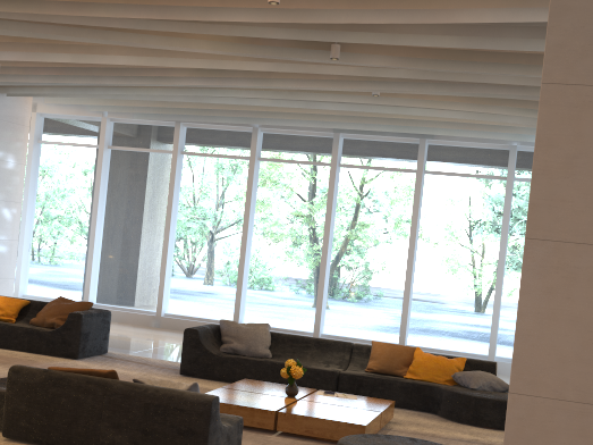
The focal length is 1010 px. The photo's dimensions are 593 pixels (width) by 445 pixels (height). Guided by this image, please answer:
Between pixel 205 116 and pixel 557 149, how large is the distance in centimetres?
1275

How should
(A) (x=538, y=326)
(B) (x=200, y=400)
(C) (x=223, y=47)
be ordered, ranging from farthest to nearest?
(C) (x=223, y=47), (B) (x=200, y=400), (A) (x=538, y=326)

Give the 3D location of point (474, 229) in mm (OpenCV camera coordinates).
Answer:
(2770, 119, 15901)

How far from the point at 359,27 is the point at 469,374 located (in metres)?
4.39

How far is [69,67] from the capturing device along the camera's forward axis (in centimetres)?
1307

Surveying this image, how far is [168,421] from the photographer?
717 centimetres

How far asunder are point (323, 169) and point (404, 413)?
254 inches

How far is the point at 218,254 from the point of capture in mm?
16923

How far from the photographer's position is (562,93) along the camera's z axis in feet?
13.4

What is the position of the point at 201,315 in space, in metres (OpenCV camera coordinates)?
(-1.62, 1.57, 16.96)

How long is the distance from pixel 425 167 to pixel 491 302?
235cm

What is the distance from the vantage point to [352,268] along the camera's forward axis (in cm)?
1635

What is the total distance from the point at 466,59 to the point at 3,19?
4.45 metres

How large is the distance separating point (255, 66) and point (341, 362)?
3617 millimetres

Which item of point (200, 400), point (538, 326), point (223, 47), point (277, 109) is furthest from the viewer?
point (277, 109)

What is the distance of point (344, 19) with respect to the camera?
8.03 m

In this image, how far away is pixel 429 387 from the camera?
36.1 ft

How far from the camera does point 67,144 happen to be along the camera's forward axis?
1763cm

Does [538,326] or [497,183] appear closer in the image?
[538,326]

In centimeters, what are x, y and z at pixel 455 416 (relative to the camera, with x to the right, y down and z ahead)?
(166, 203, 1060)

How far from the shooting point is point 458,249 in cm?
1594

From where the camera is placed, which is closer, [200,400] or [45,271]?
[200,400]

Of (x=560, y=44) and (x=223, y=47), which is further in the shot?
(x=223, y=47)
